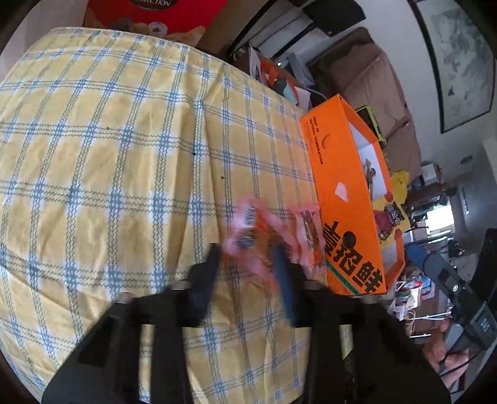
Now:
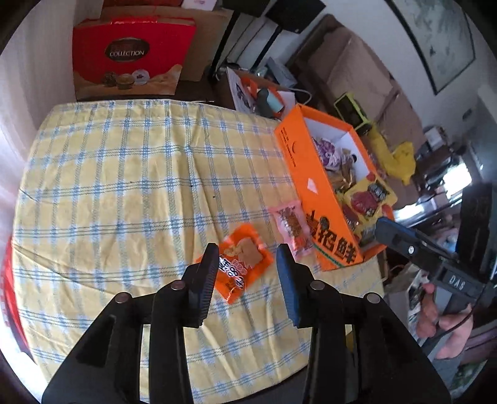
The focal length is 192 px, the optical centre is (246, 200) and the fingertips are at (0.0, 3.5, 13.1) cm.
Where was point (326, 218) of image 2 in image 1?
[354, 234]
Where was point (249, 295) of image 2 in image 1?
[249, 323]
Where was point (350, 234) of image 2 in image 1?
[380, 258]
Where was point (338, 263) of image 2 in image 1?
[353, 289]
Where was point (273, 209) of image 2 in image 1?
[294, 210]
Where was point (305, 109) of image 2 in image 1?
[343, 103]
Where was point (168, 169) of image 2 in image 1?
[166, 123]
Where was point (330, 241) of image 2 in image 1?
[350, 262]
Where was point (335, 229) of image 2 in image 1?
[362, 249]
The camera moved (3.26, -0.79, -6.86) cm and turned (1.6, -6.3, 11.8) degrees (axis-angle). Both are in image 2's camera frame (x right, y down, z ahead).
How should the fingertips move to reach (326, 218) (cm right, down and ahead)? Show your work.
Match in image 1: (354, 234)
Lens distortion: too large to triangulate
Estimated depth ≈ 22.9 cm
Right of the camera ≈ 10.2 cm
Down from the camera ≈ 2.2 cm
From the fingertips = (right, down, depth) - fingertips = (10.2, 2.2, 22.9) - (0.0, 3.5, 13.1) = (10.2, -1.3, 9.8) cm
Between the fingers? no
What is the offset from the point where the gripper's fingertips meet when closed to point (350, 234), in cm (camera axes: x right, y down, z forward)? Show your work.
Match in image 1: (380, 258)
Lens distortion: too large to triangulate
Estimated depth ≈ 19.7 cm
Right of the camera ≈ 11.9 cm
Down from the camera ≈ 3.9 cm
From the fingertips = (right, down, depth) - fingertips = (11.9, 3.9, 19.7) - (0.0, 3.5, 13.1) = (11.9, 0.4, 6.6) cm
Between the fingers? no
